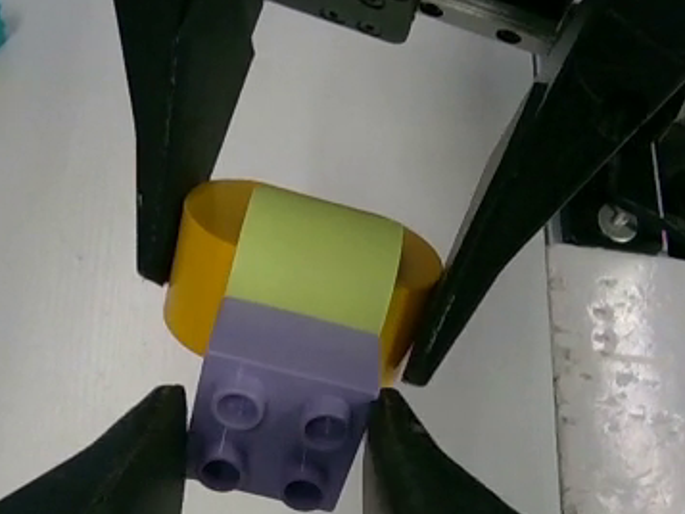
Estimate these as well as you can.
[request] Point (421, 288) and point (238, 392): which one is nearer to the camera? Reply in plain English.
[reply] Pretty sure it's point (238, 392).
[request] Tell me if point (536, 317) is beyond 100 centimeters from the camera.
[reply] no
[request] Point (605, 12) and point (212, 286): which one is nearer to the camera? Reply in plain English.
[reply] That's point (605, 12).
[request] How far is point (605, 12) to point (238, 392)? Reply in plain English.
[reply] About 8.3 centimeters apart.
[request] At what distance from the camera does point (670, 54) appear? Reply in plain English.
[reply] I'd estimate 12.2 centimeters.
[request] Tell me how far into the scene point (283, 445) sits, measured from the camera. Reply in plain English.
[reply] Maybe 13.3 centimeters.
